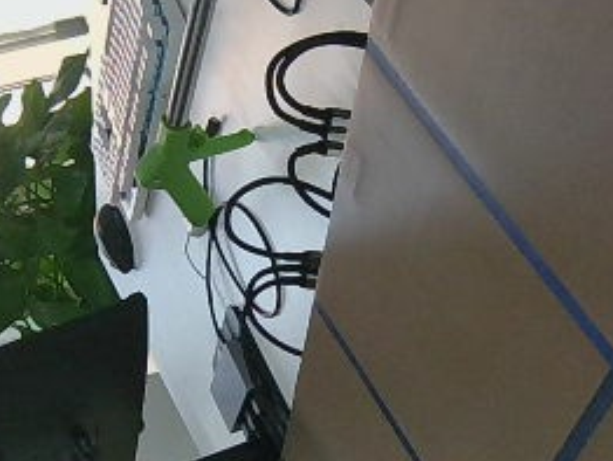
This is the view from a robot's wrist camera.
<question>Would you say the surface at (x=1, y=235) lies more than 100 cm from where the camera is?</question>
<answer>Yes.</answer>
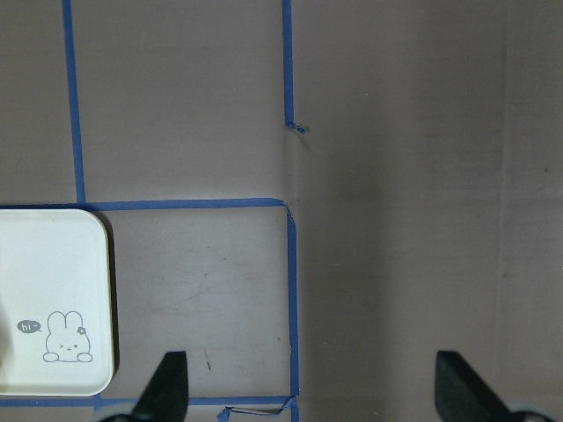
<question>Would you say the surface at (x=261, y=125) lies more than 100 cm from where the camera is?</question>
<answer>No.</answer>
